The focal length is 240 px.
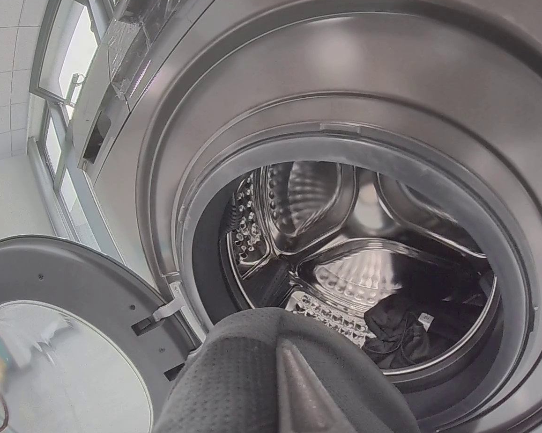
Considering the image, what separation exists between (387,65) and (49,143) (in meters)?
4.156

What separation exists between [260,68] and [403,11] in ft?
0.283

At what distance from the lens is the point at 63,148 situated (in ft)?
6.825

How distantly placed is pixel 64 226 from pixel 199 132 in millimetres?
3962

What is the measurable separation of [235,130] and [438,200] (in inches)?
5.23

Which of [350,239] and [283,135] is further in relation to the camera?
[350,239]

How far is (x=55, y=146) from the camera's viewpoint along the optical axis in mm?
2423

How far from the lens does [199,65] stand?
150 millimetres

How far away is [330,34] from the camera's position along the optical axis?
106mm

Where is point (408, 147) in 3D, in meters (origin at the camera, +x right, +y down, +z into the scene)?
(0.068, -0.034, 0.109)

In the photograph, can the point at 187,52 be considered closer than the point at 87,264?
Yes

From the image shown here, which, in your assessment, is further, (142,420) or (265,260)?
(265,260)

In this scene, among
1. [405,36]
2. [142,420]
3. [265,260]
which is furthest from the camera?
[265,260]

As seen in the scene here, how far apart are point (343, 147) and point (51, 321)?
1.204 ft

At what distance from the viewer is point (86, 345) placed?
22.9 centimetres

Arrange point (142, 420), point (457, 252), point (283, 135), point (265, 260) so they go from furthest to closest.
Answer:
point (265, 260) > point (457, 252) > point (142, 420) > point (283, 135)

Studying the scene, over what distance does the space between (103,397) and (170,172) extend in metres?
0.280

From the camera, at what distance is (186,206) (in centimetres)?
21.5

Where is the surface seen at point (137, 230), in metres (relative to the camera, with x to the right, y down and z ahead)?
(-0.173, 0.019, 0.289)

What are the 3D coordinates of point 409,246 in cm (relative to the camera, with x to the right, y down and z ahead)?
(24.6, 5.3, 39.8)

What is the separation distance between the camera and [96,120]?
23.6 cm

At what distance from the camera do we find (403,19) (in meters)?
0.085

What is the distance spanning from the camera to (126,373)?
0.808ft
